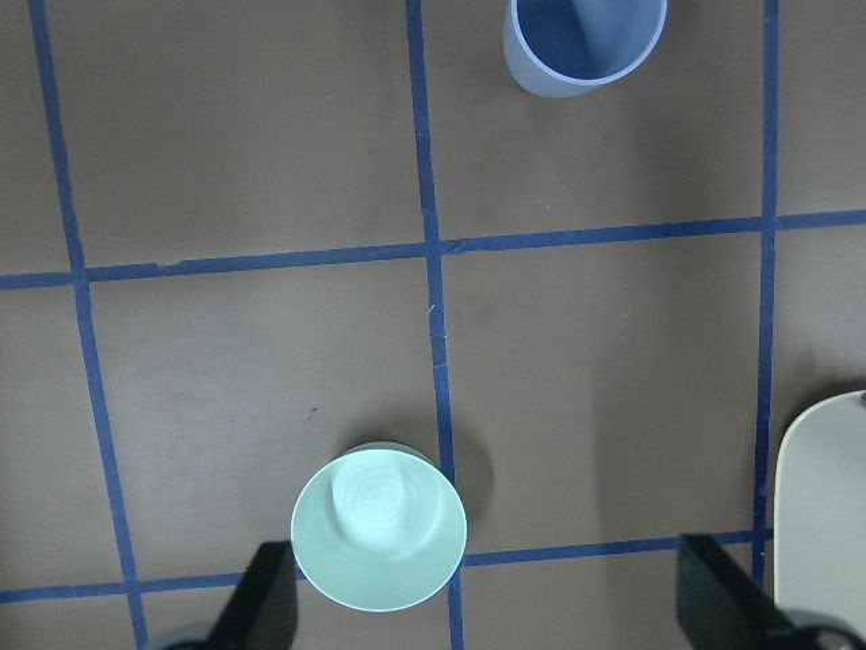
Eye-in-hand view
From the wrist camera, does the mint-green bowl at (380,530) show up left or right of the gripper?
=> For the mint-green bowl at (380,530), it's left.
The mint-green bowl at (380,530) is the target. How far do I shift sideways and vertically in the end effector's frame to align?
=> You'd move 5 cm to the left and 13 cm down.
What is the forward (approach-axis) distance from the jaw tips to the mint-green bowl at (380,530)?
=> About 30 cm, forward only.
